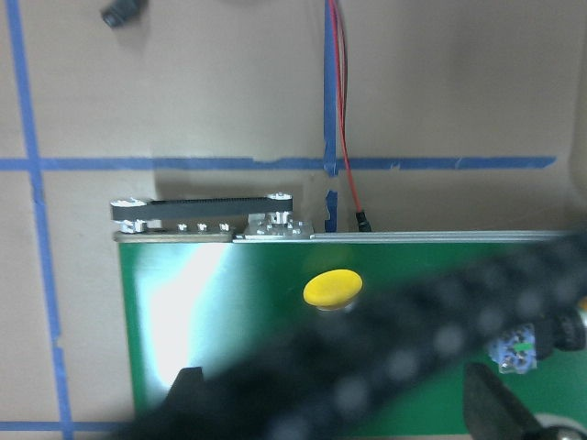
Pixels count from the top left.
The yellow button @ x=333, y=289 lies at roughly 28.9 cm from the camera.
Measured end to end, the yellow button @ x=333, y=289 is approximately 3.8 cm.
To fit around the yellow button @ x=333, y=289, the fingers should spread 2.6 cm.
